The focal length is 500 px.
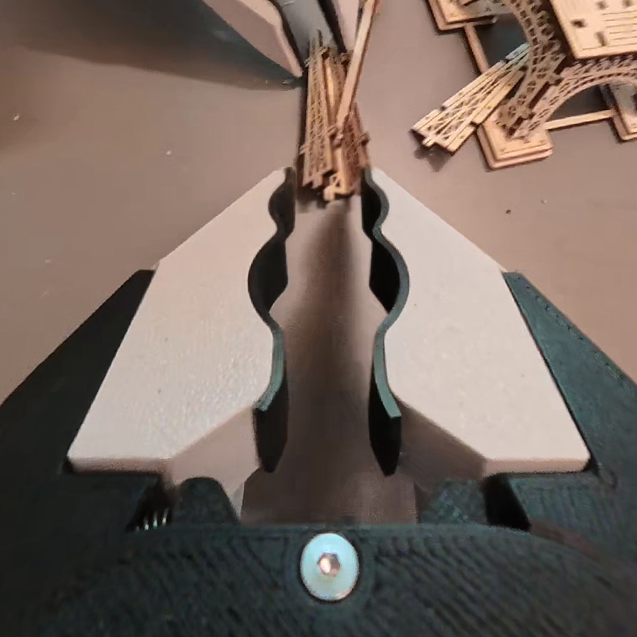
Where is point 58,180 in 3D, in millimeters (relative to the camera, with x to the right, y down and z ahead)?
(-81, -45, 151)

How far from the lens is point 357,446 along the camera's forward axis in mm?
159

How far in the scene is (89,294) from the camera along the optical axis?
0.492 feet

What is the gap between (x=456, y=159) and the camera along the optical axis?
173mm

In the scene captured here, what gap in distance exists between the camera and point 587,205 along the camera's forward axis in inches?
7.06

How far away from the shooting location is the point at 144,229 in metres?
0.15

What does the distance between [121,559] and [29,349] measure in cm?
11.0

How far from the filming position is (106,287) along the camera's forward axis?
5.94 inches

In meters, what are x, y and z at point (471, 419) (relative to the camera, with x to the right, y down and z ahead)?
(0.021, 0.012, 0.072)

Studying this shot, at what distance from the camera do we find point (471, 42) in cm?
17.5

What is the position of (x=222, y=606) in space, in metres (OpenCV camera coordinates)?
(-0.009, 0.025, 0.054)

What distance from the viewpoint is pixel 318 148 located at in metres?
0.15

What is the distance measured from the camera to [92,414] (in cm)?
7.3
